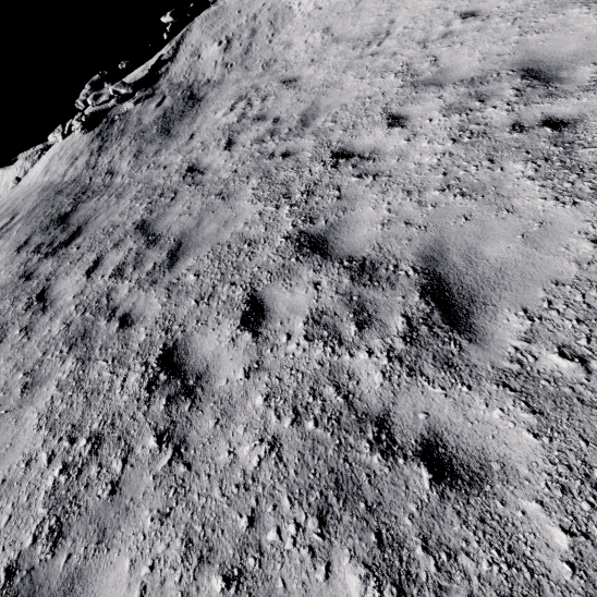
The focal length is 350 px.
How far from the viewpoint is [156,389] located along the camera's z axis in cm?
354

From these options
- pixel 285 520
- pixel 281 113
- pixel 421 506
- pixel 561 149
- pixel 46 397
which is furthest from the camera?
pixel 281 113

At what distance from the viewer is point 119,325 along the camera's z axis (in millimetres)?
4636

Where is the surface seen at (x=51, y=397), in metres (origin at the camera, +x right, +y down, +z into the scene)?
(-2.92, 1.17, 4.08)

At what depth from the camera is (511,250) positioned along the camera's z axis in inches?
123

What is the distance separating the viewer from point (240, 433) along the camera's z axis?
2849 millimetres

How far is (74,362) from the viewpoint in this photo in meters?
4.41

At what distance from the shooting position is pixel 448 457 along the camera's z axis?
2.20 m

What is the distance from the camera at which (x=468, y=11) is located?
25.0 ft

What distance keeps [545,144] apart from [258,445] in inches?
171

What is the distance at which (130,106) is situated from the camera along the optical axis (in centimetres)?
1366

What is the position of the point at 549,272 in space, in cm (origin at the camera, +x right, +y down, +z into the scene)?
(201, -20, 281)

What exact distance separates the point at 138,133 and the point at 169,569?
41.6 ft

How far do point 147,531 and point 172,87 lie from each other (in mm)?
15444

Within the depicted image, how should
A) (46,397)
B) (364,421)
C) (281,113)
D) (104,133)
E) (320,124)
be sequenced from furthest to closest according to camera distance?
(104,133) > (281,113) > (320,124) > (46,397) > (364,421)

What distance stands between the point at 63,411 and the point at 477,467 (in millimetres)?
4068

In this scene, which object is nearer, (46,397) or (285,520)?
(285,520)

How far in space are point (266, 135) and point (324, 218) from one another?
4.12 meters

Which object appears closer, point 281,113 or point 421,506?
point 421,506

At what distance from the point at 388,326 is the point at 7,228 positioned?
12326mm

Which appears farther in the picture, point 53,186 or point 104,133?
point 104,133

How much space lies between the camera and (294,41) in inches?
468

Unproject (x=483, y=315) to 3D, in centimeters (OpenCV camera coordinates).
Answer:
(146, 13, 278)
